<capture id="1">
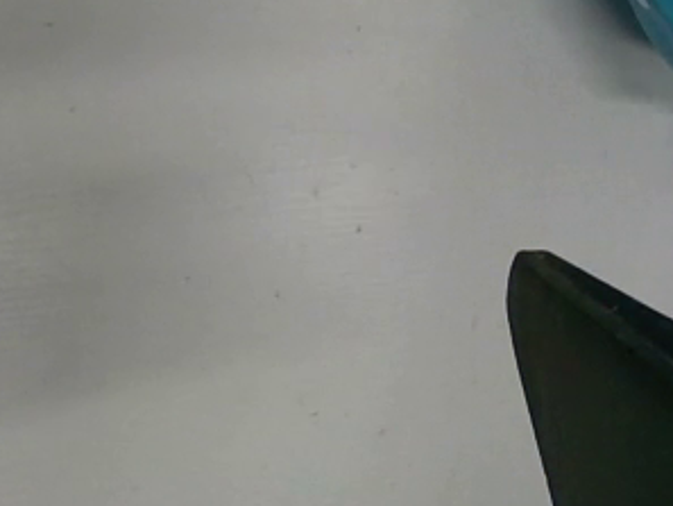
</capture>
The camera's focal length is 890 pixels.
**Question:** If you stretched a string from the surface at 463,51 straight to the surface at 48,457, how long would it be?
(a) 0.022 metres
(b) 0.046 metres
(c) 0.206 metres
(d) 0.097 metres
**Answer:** c

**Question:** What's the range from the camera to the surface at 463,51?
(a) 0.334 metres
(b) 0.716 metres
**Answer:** a

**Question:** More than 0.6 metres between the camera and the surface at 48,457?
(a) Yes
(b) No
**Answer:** b

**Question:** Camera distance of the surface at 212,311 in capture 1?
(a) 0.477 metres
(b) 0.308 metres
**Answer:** b

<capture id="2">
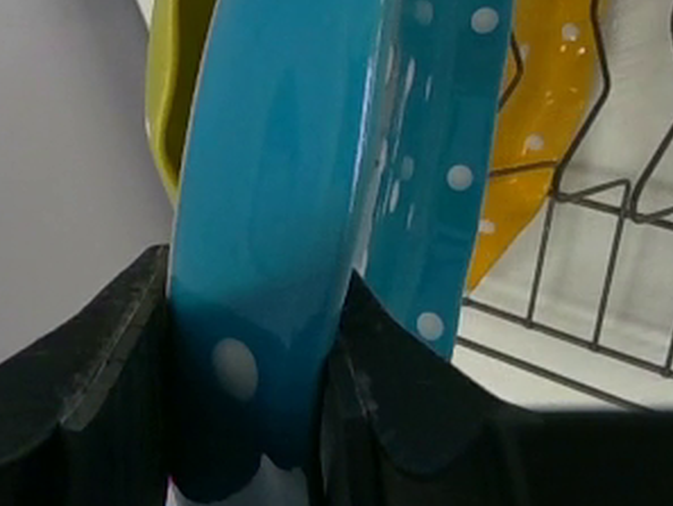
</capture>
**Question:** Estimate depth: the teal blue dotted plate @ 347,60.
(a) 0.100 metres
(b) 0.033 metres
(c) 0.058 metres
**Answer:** a

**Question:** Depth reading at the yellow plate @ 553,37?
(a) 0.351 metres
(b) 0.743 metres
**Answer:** a

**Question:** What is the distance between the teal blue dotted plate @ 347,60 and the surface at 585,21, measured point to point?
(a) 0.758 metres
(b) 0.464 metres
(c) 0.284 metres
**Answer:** c

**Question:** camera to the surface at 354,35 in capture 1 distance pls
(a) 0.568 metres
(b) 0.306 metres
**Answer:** b

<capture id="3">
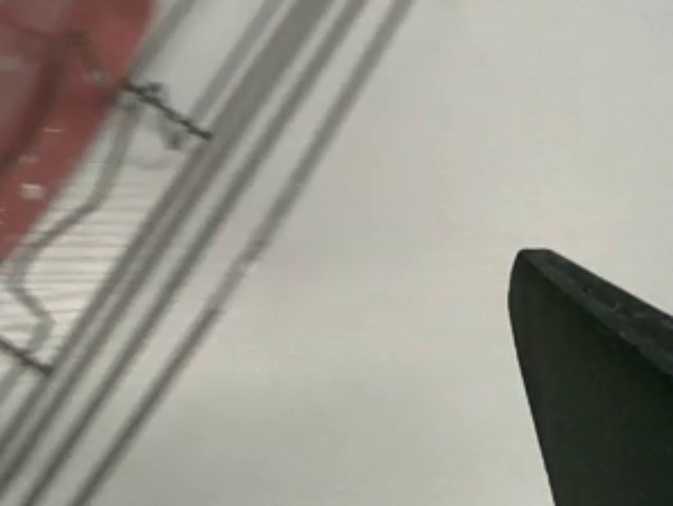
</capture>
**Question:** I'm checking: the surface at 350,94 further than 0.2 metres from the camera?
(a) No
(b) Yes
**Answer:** b

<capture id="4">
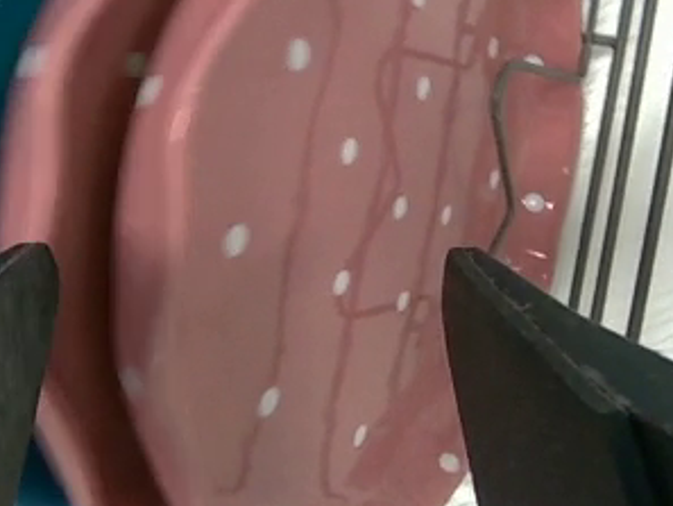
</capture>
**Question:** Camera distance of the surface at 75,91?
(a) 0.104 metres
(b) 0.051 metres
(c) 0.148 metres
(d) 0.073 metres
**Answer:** c

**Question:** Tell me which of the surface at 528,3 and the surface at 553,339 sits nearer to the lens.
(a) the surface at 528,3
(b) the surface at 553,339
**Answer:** b

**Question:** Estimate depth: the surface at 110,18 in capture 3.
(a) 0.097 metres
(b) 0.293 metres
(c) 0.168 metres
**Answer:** b

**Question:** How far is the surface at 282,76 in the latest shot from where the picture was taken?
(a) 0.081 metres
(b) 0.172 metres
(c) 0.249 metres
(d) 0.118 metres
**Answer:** b

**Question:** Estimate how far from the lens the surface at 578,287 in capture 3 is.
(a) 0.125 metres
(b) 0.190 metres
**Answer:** a

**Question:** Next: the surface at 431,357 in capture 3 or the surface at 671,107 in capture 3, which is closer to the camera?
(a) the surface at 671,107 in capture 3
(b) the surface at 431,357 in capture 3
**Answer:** b

